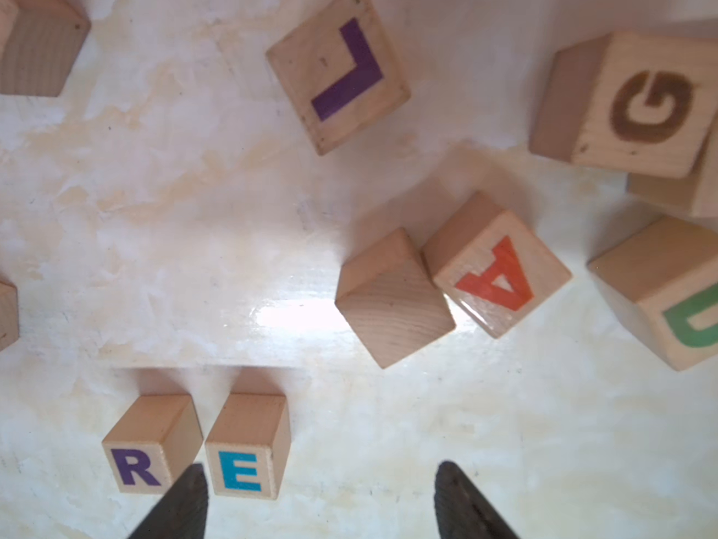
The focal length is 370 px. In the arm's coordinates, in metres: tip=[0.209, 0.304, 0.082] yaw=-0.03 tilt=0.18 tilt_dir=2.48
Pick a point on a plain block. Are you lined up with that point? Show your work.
Plain block: at (635, 90)
Where the gripper would land: (343, 340)
Gap right in the image: about 0.072 m
Gap up in the image: about 0.090 m
Image right, in the arm's axes = (cos(yaw), sin(yaw)) = (cos(-0.03), sin(-0.03)) = (1.000, -0.030)
Image up, in the arm's axes = (-sin(yaw), cos(yaw)) = (0.030, 1.000)
Move = gap right * image right + gap up * image up = 0.072 * (1.000, -0.030) + 0.090 * (0.030, 1.000) = (0.075, 0.088) m
Target = tip + move = (0.209, 0.304) + (0.075, 0.088) = (0.284, 0.392) m
Length of the move = sqrt(0.075^2 + 0.088^2) = 0.116 m
Lined up (within 0.02 m)? 0.116 >= 0.02, so no
